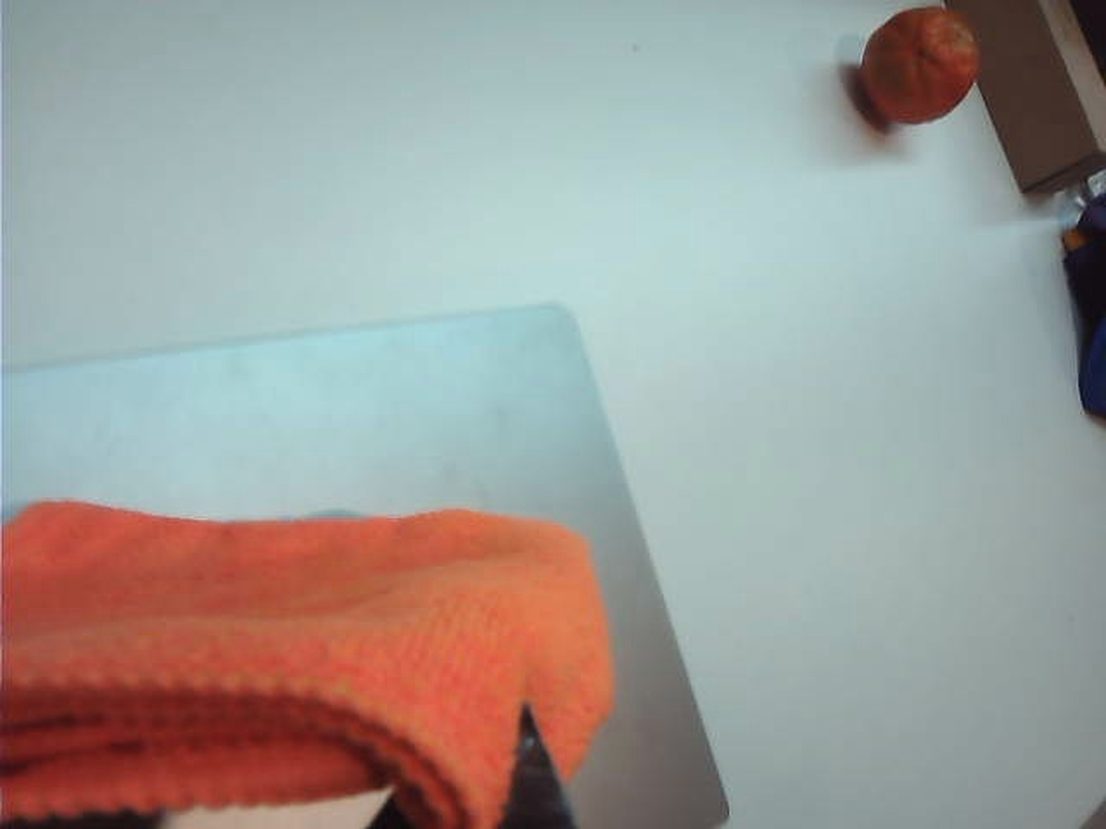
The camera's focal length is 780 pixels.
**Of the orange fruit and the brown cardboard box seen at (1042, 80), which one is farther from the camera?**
I think the brown cardboard box.

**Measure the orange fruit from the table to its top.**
It's 7.3 centimetres tall.

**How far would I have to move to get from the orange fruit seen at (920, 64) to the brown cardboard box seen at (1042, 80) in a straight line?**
20.8 centimetres

